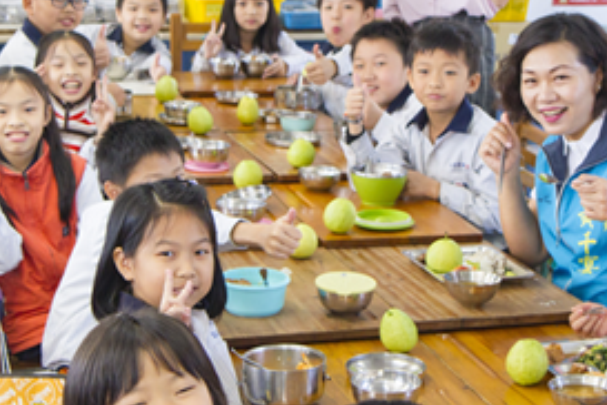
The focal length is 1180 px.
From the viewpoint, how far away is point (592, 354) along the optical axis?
204 centimetres

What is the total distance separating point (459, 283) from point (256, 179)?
992 mm

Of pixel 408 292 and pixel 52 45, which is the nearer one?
pixel 408 292

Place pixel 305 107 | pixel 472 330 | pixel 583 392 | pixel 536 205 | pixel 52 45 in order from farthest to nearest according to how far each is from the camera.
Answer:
pixel 305 107
pixel 52 45
pixel 536 205
pixel 472 330
pixel 583 392

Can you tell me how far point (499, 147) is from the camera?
2765 mm

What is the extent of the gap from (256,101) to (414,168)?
0.96 meters

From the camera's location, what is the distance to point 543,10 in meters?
6.29

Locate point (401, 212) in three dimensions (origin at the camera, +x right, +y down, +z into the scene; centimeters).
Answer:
(24, 2, 295)

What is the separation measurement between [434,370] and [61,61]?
75.2 inches

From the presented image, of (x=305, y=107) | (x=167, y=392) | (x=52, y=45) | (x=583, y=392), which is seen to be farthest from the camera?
(x=305, y=107)

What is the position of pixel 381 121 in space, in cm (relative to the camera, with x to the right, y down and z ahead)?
(24, -25, 368)

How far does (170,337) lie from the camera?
5.07 feet

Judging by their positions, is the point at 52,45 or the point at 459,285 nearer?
the point at 459,285

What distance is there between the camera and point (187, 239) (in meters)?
1.99

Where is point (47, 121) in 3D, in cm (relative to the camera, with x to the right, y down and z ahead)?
(-62, -20, 286)

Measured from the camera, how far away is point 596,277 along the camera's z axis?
8.84 feet

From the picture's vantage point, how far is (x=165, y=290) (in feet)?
6.29

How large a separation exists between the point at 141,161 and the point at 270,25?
2542 mm

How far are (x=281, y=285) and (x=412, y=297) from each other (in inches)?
11.0

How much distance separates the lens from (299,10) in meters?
5.54

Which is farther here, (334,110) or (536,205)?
(334,110)

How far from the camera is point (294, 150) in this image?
3351mm

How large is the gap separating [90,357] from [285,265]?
1057 mm
